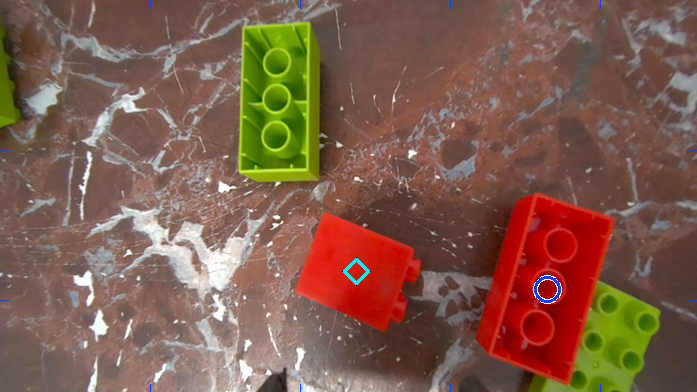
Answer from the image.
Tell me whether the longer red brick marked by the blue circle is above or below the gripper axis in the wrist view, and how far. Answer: up by 1.1 cm
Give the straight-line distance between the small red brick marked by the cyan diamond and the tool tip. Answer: 3.8 cm
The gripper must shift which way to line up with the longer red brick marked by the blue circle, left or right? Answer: right
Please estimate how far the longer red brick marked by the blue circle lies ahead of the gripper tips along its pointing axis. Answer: 3.3 cm
